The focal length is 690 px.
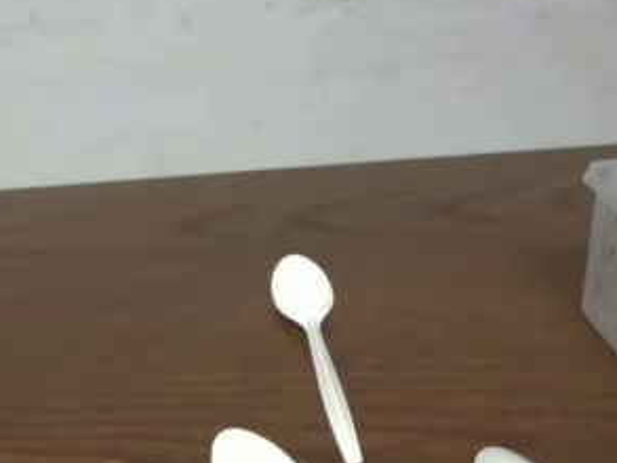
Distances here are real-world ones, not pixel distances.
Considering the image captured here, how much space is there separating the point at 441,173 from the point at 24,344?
1.204ft

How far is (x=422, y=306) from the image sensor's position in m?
0.430

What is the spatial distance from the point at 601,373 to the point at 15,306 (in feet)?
1.162

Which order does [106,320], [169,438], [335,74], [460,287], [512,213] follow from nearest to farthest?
[169,438] < [106,320] < [460,287] < [512,213] < [335,74]

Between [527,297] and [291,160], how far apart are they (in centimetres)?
24.6

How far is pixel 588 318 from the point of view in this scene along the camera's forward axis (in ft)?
1.349

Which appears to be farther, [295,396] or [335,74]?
[335,74]

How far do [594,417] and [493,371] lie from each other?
0.054 meters

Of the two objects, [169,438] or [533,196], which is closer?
[169,438]

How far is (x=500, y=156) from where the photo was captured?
627 millimetres

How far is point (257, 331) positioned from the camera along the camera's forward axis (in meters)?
0.407

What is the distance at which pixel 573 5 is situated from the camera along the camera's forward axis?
0.570 meters

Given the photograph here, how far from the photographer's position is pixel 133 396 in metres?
0.355

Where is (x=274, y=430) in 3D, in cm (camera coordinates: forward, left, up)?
(33.6, 1.7, -9.9)

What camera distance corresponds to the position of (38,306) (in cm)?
43.4

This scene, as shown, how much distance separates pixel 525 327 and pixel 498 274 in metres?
0.056

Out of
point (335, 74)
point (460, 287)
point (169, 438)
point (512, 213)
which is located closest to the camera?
point (169, 438)

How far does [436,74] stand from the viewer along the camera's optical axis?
58.2 centimetres

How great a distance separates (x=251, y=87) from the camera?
0.568 metres

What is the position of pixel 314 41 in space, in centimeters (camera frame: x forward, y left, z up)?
(55.8, -0.3, 15.0)

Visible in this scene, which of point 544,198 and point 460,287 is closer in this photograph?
point 460,287

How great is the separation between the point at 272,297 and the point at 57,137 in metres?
0.261

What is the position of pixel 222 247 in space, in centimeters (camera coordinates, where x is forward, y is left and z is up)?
(49.8, 6.4, -1.2)
